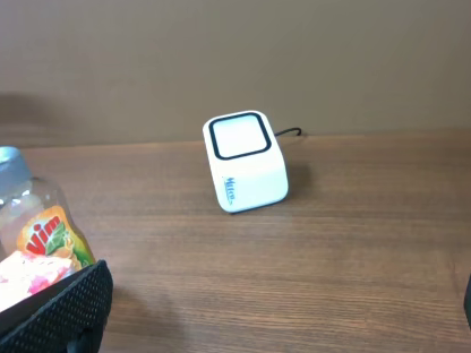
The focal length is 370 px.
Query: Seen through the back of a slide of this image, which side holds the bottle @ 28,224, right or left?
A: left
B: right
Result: B: right
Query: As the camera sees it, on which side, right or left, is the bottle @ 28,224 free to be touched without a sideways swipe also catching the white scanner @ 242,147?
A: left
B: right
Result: A: left
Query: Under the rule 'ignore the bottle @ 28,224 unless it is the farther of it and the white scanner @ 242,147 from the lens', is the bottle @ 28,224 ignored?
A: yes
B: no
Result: A: yes
